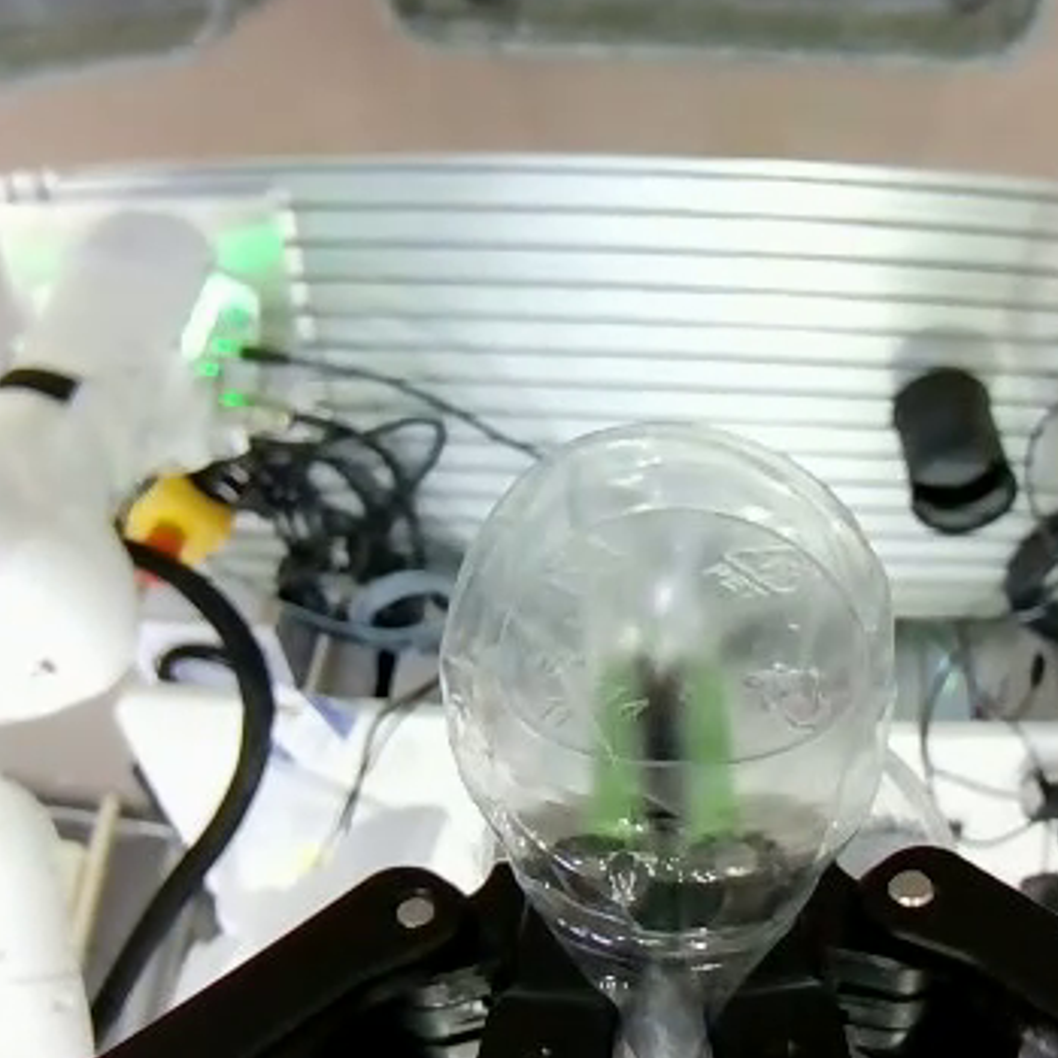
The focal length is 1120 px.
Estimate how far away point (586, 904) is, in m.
0.093
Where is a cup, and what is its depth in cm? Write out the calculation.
Location: (674, 644)
Endpoints: (462, 773), (880, 773)
Apparent size = 880 - 462 = 418 px
Real size: about 4.1 cm
Distance from the camera = focal length * real size / apparent size = 1120 * 4.1 / 418 = 11.0 cm
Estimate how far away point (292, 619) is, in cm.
101.9
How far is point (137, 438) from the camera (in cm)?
67.5
